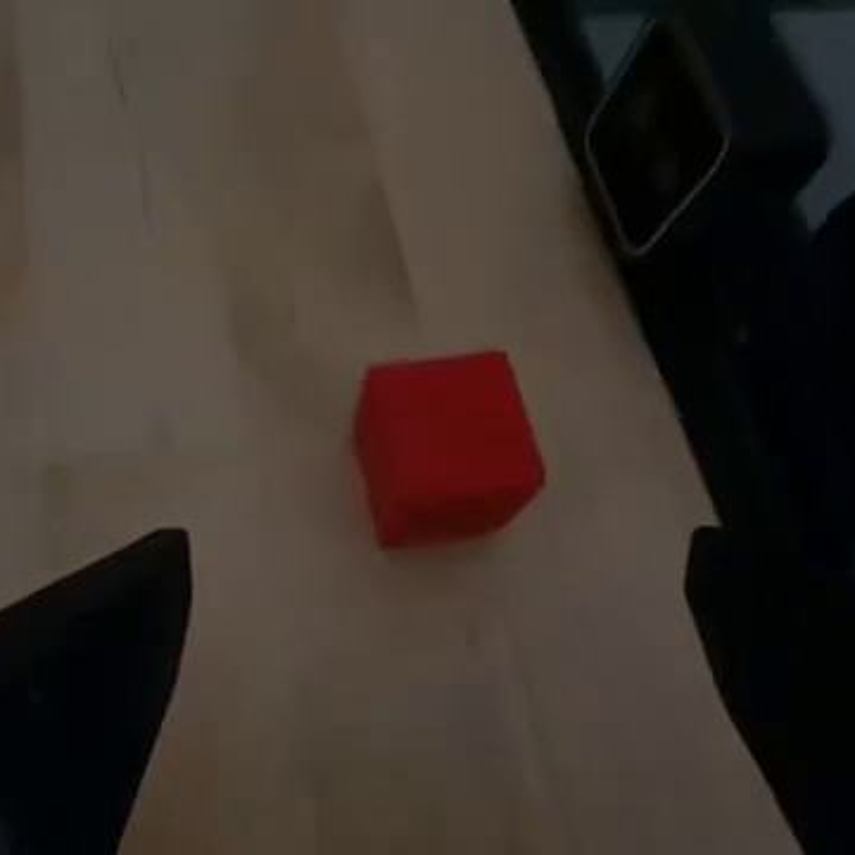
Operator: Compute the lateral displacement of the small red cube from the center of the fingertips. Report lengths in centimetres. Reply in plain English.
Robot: Close to 0.3 cm to the right.
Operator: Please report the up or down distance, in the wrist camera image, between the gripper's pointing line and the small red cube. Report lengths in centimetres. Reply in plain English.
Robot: That's 0.3 cm up, gripper frame.
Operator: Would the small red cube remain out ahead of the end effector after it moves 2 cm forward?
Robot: yes
